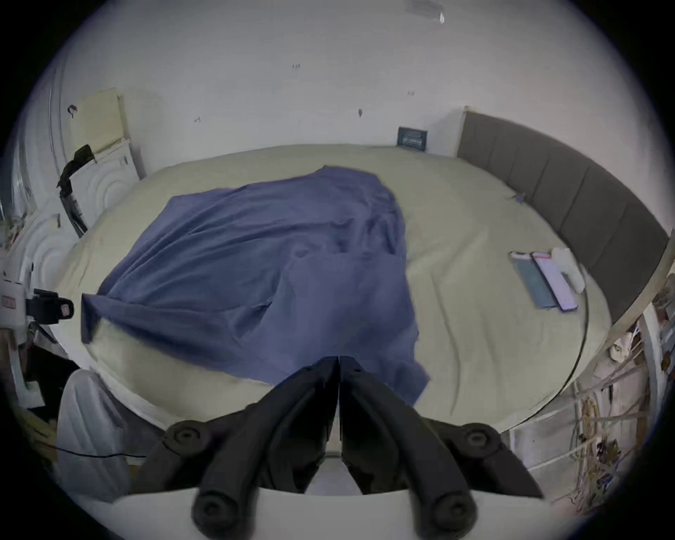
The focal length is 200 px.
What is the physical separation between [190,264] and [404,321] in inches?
13.20

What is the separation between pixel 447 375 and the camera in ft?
0.589

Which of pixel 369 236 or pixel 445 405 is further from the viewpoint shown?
pixel 369 236

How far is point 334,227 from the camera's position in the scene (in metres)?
0.338

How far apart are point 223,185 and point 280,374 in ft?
1.868

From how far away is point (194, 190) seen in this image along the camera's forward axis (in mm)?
510

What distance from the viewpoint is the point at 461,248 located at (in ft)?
1.037

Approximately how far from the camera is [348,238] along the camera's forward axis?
1.042ft

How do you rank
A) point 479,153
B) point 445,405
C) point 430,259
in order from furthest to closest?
point 479,153 > point 430,259 > point 445,405

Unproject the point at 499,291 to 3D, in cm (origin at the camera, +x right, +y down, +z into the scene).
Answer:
(25.9, 3.4, 25.0)

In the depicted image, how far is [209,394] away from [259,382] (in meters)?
0.066

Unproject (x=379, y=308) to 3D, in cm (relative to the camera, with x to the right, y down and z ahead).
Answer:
(4.9, 4.5, 23.1)

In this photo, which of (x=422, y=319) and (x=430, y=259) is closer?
(x=422, y=319)

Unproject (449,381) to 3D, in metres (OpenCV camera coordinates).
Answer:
(0.122, 0.122, 0.175)

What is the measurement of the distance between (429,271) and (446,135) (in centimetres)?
112.5

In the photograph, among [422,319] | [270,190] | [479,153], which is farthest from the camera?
[479,153]

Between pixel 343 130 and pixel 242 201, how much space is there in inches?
33.09

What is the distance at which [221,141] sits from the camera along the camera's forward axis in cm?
90.7

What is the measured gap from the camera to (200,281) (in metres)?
0.256

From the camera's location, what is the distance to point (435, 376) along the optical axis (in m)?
0.181

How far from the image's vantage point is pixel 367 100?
79.7 centimetres

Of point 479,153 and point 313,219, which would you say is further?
point 479,153

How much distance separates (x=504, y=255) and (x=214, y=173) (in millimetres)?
933
